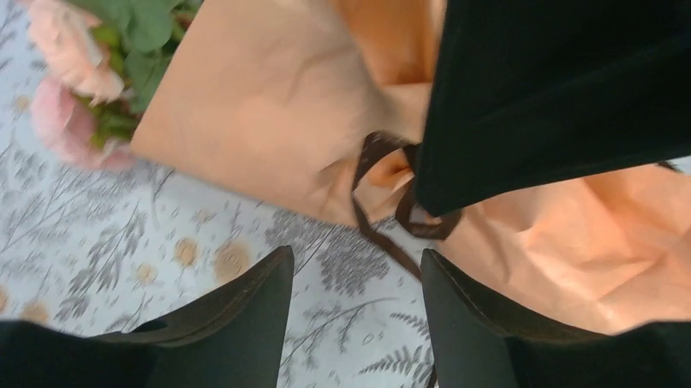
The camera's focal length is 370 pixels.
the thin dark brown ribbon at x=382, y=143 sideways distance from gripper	Right: 1 centimeter.
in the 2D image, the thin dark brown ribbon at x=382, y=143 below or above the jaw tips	Above.
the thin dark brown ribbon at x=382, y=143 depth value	17 centimeters.
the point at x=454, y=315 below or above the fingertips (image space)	Below.
